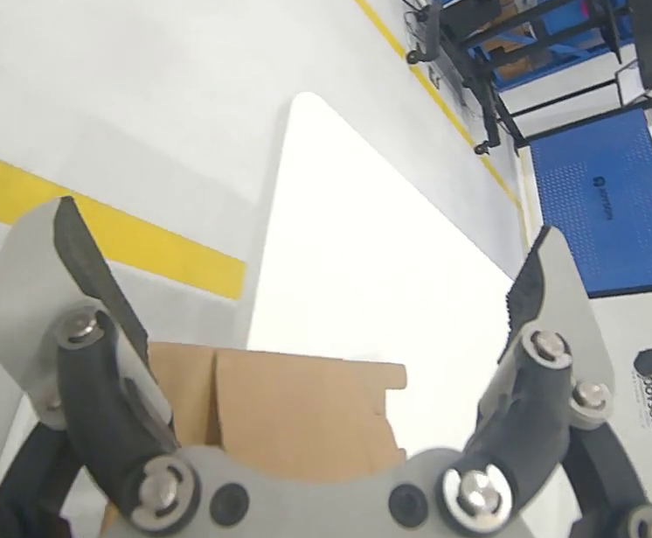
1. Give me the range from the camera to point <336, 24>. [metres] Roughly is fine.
1.6 m
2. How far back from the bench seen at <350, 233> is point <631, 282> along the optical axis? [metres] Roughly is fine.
2.7 m
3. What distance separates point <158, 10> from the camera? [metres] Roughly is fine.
0.9 m
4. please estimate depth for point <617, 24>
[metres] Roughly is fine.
2.1 m
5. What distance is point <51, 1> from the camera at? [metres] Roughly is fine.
0.7 m
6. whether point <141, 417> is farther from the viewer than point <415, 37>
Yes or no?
No
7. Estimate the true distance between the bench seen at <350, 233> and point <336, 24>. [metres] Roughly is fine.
1.6 m
